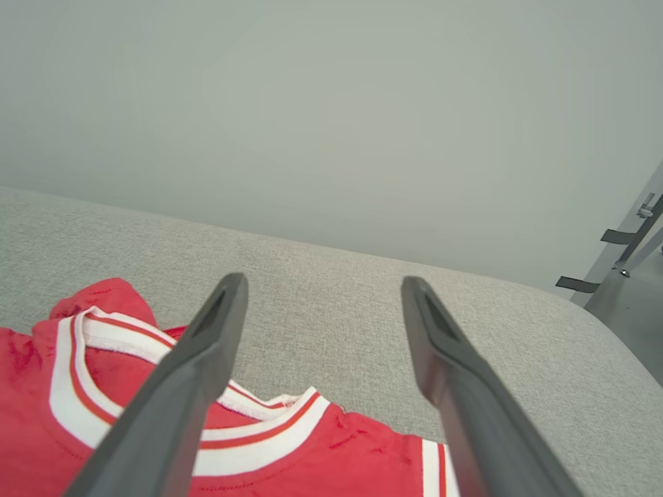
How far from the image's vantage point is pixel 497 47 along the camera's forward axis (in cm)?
44.2

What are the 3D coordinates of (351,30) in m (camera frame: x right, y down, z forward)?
(0.023, -0.250, 0.444)

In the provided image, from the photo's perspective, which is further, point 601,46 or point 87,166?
point 87,166

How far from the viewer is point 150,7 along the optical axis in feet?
1.48

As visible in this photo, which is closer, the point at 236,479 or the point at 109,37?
the point at 236,479

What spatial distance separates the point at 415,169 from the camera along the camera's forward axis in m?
0.52

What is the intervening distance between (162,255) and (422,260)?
389 mm

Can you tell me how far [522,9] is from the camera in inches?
16.59

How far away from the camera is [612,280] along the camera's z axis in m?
1.30

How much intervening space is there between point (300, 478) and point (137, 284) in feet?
0.58

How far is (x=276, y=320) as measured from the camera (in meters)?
0.28

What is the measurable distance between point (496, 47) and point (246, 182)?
0.35 meters

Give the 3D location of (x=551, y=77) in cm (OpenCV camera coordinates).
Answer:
(25.1, -19.6, 45.3)

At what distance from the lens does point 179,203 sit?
0.58 meters

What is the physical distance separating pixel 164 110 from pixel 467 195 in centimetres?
42.7

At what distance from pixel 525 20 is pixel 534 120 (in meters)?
0.11

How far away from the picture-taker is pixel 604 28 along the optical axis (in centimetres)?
42.5

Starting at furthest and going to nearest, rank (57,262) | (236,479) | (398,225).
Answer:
(398,225) → (57,262) → (236,479)

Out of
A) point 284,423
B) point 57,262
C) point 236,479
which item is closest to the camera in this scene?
point 236,479

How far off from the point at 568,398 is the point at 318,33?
43.6cm

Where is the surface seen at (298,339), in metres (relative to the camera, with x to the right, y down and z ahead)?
(-0.023, 0.063, 0.267)

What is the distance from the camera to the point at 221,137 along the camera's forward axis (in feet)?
1.72
